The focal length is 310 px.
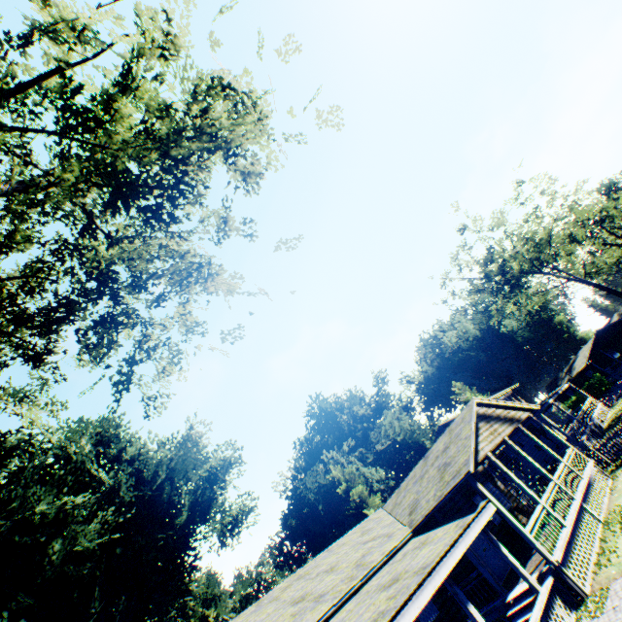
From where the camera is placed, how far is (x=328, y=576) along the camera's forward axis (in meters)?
13.1

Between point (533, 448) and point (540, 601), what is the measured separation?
2649 cm

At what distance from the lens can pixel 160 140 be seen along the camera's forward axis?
19.7 ft

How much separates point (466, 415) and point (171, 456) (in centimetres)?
3465

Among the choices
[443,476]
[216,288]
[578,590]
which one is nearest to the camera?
[216,288]

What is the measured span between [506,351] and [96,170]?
9117 cm

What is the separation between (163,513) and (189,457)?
6398 mm

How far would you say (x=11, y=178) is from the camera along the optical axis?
4.95 m

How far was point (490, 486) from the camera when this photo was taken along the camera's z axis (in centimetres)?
2014

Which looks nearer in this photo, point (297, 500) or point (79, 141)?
point (79, 141)

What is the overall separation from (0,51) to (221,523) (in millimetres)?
41789

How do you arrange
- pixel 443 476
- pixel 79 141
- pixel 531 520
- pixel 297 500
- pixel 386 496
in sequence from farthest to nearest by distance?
pixel 297 500 → pixel 386 496 → pixel 443 476 → pixel 531 520 → pixel 79 141

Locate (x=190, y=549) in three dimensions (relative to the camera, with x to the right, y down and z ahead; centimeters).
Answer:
(-1492, 2942, 3834)

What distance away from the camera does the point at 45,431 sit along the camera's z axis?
31.0 metres

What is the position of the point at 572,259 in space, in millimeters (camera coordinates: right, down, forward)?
(29634, -5883, 35188)

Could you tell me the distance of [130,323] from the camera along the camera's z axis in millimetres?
6789

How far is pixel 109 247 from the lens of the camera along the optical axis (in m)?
10.8

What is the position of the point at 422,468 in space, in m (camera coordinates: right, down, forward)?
(6.38, 9.06, 17.84)

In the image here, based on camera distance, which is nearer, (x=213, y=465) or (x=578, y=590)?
(x=578, y=590)

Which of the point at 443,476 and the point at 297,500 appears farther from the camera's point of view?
the point at 297,500

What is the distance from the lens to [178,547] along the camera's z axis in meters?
35.4

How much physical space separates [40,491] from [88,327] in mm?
31365

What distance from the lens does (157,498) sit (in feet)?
109
